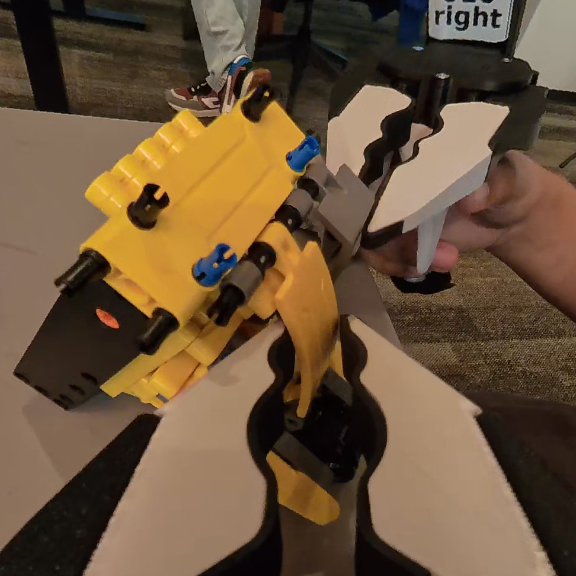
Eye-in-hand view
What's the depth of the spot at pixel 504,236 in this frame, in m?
0.296 m
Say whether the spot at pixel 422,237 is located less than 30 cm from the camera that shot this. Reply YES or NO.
YES
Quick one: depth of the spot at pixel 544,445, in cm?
35.3 cm
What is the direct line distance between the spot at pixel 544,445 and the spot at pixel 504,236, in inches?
7.2 in
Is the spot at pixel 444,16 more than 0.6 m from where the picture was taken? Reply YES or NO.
NO
